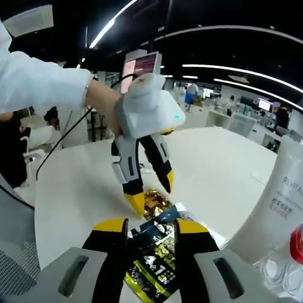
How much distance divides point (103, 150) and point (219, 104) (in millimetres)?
4898

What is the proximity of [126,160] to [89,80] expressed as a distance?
137mm

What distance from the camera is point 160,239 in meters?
0.17

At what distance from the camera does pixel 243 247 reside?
0.08 m

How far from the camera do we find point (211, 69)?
168.98 inches

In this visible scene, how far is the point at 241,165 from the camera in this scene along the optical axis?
0.42 m

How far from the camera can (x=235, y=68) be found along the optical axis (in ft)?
11.11

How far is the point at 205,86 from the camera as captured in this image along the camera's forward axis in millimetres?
4708

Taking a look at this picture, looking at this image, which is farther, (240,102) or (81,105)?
(240,102)

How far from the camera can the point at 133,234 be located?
0.17m

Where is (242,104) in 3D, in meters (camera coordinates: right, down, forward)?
(3.366, -1.753, 3.900)

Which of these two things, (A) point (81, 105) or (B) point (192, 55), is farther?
(B) point (192, 55)

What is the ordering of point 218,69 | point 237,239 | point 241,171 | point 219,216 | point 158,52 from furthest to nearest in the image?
point 218,69 > point 158,52 > point 241,171 > point 219,216 > point 237,239

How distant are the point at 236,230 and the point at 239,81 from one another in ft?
18.73

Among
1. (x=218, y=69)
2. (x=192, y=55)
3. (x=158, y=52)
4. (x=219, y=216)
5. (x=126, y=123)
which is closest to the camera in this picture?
(x=126, y=123)

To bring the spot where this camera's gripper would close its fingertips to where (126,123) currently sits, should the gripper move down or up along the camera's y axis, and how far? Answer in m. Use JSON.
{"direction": "up", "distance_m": 0.096}

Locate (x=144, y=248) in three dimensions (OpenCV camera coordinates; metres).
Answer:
(-0.009, 0.136, 0.151)

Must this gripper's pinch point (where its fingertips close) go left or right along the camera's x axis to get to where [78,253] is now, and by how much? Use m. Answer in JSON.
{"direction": "left", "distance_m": 0.048}

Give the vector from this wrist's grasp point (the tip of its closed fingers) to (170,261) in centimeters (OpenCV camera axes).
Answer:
(1.9, 8.6, 1.0)

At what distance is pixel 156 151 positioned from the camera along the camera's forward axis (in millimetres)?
227

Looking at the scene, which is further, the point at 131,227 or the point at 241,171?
the point at 241,171

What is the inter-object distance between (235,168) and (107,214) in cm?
41.9

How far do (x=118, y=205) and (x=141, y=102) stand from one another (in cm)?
18.3

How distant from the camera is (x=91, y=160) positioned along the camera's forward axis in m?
0.35

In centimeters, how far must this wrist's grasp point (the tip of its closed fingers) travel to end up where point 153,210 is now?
10.8

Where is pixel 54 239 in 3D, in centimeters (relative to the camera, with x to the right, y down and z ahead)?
(-15.1, 13.5, 13.2)

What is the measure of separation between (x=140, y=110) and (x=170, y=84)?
5.52 m
